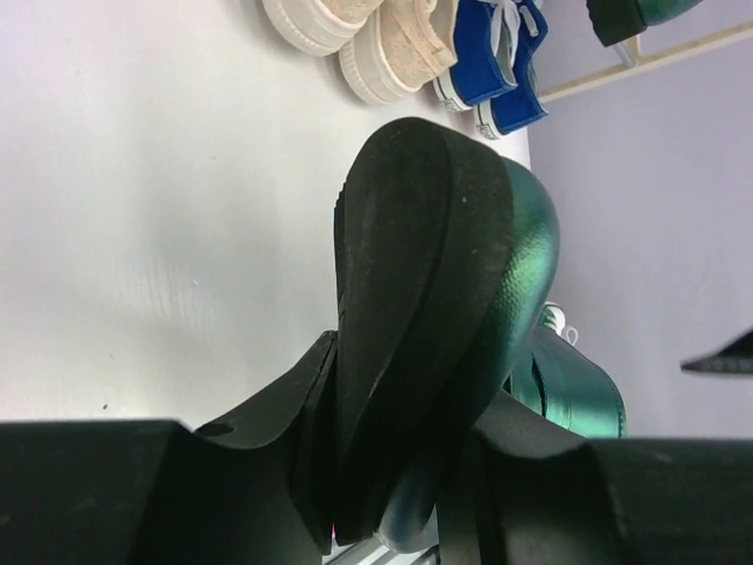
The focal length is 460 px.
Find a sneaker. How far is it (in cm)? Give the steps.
Pixel: (404, 47)
Edges: (340, 52), (454, 52)
Apparent size = 454 - 340 = 114 px
Physical size ≈ 9.9 cm
Depth = focal length × physical size / apparent size = 460 × 9.9 / 114 = 39.9 cm
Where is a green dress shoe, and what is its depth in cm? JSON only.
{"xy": [618, 20], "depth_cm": 38.5}
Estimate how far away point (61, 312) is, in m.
0.258
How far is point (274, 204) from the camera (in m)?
0.372
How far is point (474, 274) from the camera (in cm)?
6.4
